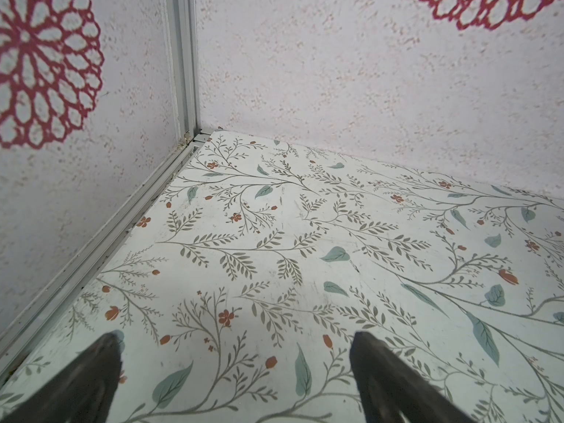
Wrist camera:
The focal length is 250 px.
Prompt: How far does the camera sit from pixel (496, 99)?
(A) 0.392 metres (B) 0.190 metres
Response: (A)

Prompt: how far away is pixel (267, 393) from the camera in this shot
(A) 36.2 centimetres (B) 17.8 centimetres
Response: (B)

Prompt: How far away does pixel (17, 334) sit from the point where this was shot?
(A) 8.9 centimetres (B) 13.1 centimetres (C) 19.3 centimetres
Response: (C)

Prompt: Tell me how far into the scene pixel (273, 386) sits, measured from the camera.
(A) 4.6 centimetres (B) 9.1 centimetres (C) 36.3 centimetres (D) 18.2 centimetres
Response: (D)

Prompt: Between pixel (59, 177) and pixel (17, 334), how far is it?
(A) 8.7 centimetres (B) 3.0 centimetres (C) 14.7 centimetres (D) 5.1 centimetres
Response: (C)

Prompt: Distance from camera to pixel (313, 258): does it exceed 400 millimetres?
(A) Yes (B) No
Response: (B)

